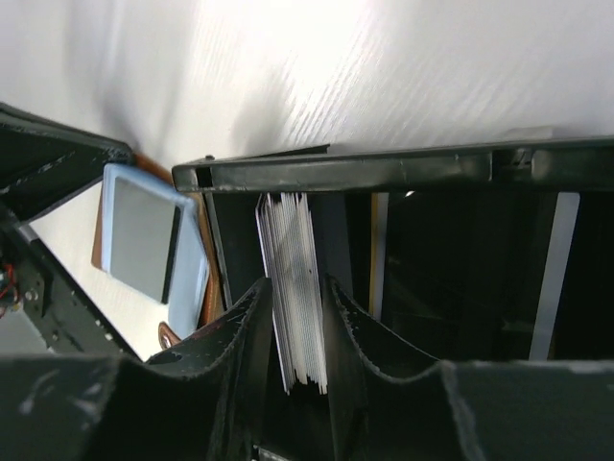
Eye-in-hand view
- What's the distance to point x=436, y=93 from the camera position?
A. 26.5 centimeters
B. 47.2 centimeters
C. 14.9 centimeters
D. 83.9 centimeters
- C
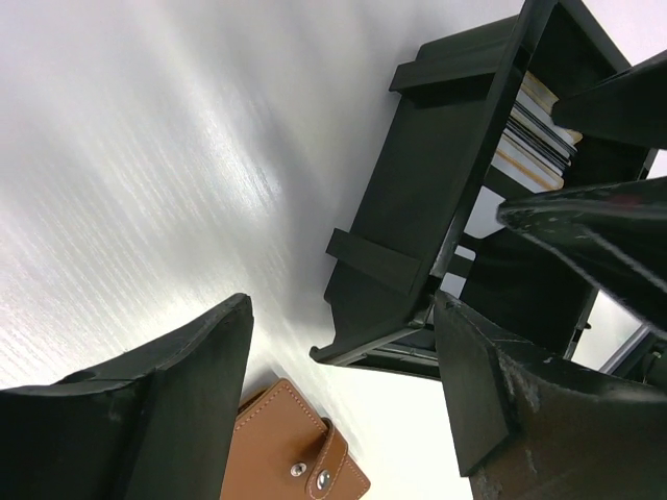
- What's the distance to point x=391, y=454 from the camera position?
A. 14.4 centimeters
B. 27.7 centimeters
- B
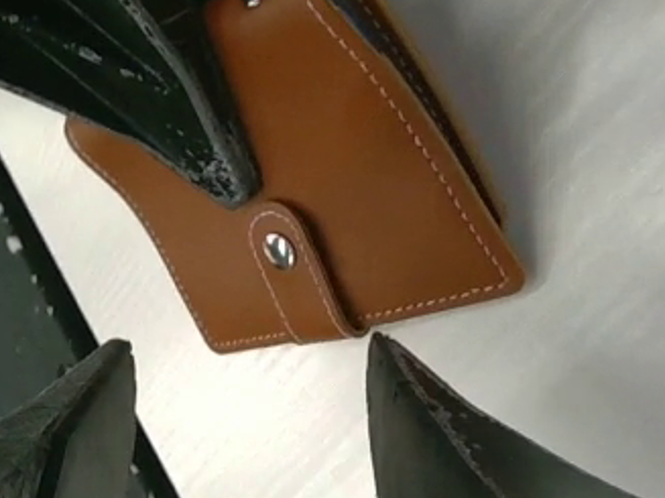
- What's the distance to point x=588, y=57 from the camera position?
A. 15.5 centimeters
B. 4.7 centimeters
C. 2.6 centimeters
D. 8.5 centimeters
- A
